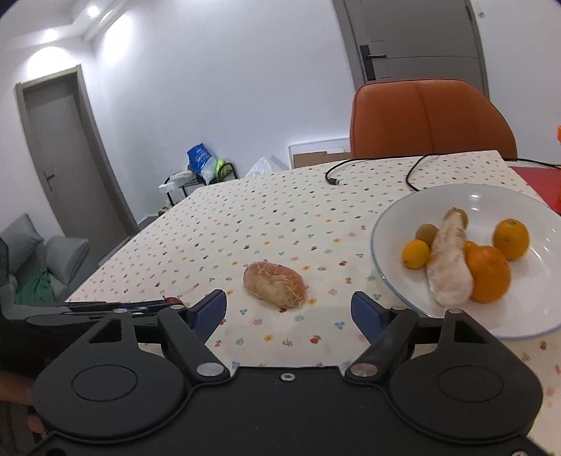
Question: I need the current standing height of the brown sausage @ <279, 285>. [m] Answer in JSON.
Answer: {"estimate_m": 0.019}

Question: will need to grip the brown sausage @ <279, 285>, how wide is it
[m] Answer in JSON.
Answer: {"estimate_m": 0.035}

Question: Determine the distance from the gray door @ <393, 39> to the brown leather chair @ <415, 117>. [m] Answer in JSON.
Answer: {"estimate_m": 1.091}

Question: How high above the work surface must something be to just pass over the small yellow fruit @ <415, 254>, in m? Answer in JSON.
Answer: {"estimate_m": 0.026}

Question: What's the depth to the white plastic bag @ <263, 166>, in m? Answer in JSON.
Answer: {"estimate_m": 1.707}

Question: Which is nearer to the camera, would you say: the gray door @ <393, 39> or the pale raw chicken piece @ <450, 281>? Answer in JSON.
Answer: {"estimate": "pale raw chicken piece"}

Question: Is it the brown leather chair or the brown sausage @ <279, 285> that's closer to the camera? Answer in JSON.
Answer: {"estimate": "brown sausage"}

